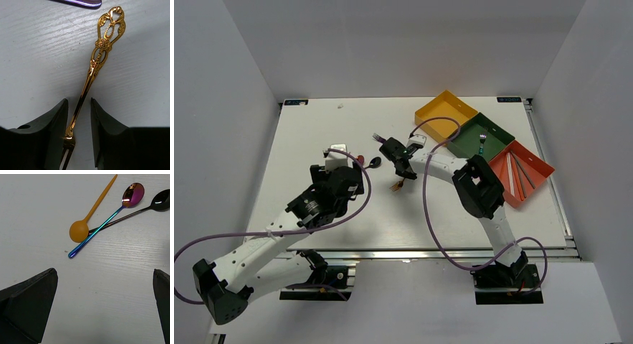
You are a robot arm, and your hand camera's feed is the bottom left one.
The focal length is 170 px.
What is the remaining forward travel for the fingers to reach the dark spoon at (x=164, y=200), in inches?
about 8.6 inches
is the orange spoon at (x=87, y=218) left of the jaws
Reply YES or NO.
YES
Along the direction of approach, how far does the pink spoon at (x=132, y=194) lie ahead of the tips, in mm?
about 230 millimetres
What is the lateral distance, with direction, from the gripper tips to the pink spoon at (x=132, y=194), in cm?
4.8 centimetres right
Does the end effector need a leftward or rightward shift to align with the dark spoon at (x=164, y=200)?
right
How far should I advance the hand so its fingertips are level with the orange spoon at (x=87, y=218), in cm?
about 20.3 centimetres
